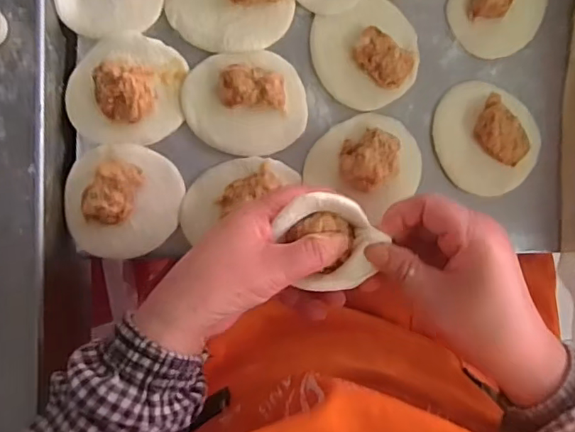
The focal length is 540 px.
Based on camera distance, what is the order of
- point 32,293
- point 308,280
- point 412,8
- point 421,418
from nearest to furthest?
point 421,418, point 308,280, point 32,293, point 412,8

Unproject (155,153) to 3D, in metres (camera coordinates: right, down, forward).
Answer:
(-0.102, -0.050, 0.433)

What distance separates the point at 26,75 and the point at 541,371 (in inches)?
15.75

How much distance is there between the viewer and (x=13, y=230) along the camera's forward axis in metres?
0.407

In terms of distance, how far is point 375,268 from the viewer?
0.339m

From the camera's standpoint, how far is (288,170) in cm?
43.6

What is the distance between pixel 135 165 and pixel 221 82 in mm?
91

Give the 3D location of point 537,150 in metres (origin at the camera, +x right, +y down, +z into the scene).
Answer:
(0.212, -0.055, 0.444)

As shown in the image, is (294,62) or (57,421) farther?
(294,62)

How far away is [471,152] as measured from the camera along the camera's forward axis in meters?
0.440

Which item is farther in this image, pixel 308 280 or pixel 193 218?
pixel 193 218

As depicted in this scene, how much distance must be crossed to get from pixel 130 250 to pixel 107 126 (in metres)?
0.101

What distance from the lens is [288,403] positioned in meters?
0.347

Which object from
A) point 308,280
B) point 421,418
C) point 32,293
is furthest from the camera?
point 32,293

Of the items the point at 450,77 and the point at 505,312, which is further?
the point at 450,77

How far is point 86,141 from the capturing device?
0.447 metres

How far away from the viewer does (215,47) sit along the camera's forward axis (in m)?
0.435

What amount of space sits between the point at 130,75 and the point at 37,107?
7.0cm

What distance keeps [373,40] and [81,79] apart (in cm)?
23.2

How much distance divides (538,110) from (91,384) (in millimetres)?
393

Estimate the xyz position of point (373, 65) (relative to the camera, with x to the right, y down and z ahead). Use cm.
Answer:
(6.8, -12.1, 42.3)

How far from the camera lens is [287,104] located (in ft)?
1.427

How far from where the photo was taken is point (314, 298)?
0.368 metres
